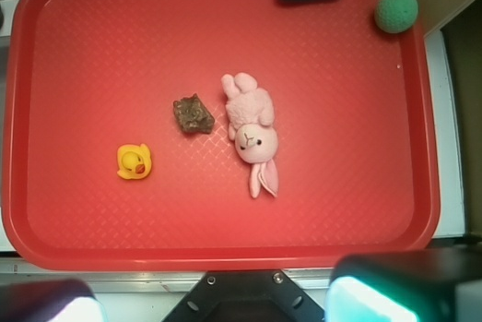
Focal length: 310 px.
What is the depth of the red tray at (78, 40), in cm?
29.7
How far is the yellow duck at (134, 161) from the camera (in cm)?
28.3
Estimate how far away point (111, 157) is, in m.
0.287
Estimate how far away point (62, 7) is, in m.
0.296
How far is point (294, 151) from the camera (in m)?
0.295
